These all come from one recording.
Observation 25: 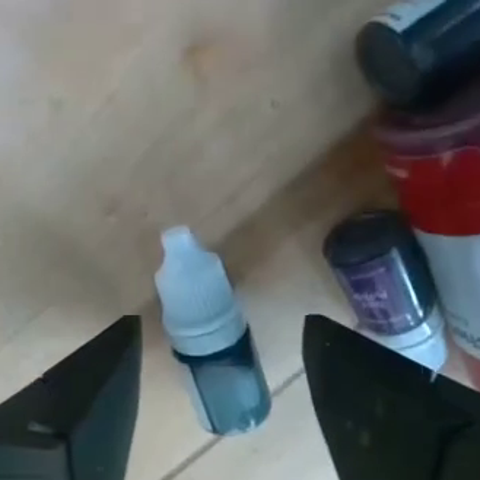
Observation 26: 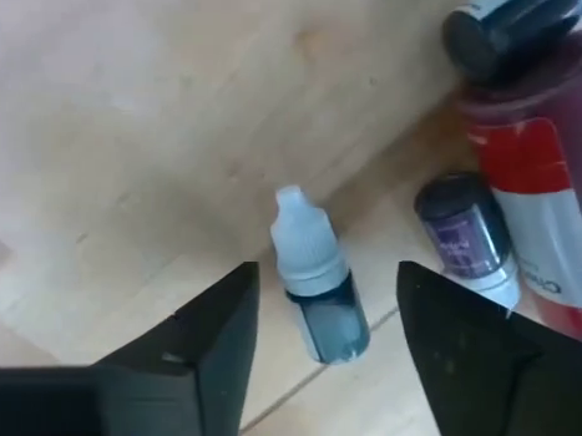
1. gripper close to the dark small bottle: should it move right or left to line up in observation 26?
right
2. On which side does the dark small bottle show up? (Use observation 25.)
right
